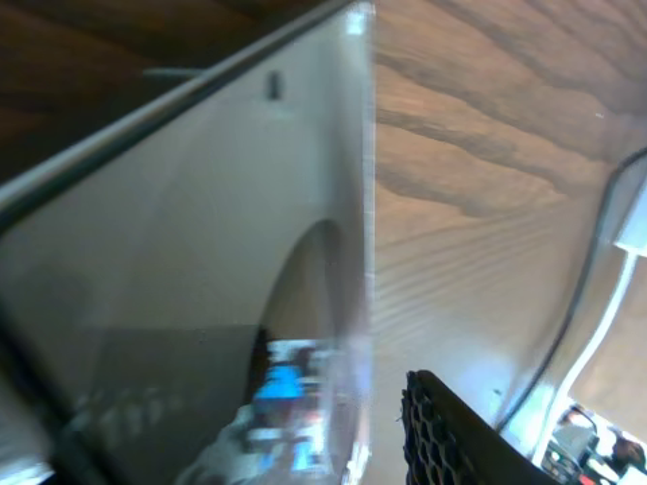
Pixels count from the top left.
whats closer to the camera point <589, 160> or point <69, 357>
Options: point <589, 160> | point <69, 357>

point <69, 357>

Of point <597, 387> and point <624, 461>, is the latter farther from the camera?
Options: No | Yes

Yes

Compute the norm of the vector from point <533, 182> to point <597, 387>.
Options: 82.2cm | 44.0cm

82.2cm

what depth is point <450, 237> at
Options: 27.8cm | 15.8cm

15.8cm

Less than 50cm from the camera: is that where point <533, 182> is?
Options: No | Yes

Yes

